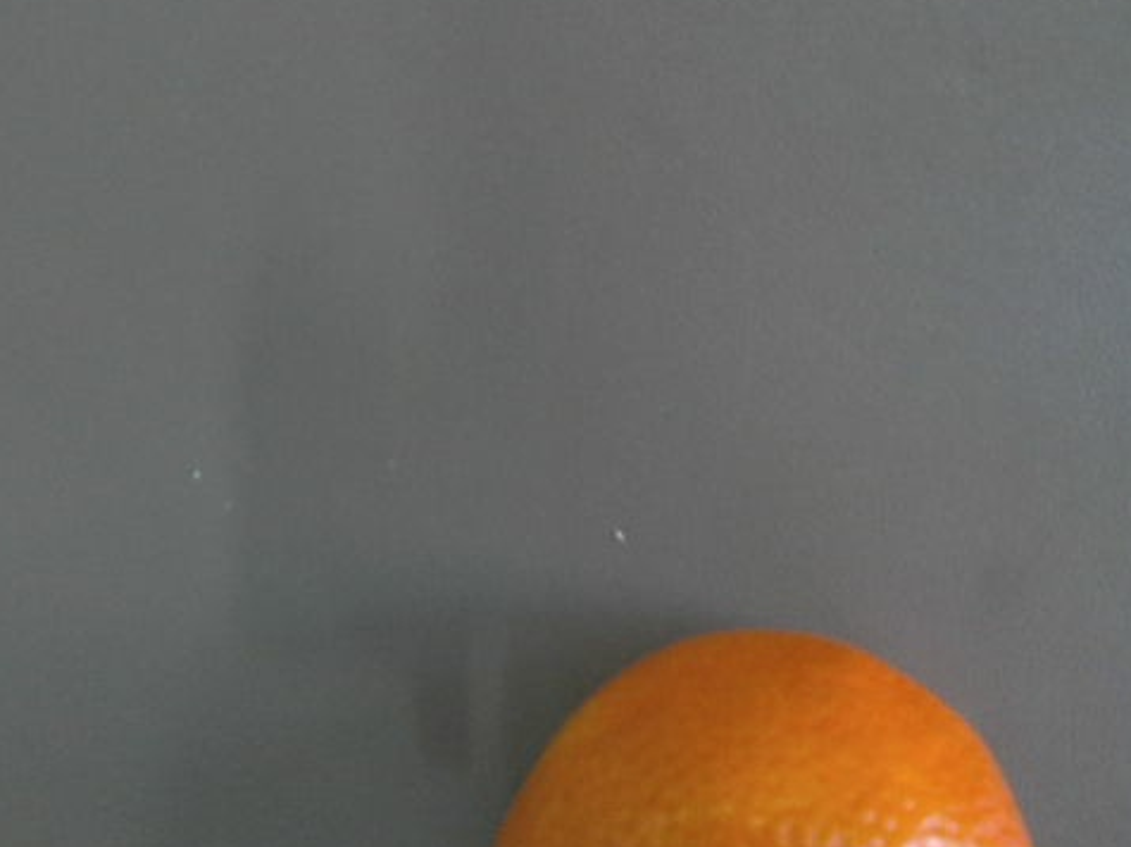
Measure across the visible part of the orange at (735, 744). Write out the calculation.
True span ≈ 5.8 cm
Opposite edges: (551, 744), (984, 744)
Apparent span = 984 − 551 = 433 px
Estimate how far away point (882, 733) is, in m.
0.135
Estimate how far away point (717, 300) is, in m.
0.177
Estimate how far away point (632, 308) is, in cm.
17.9
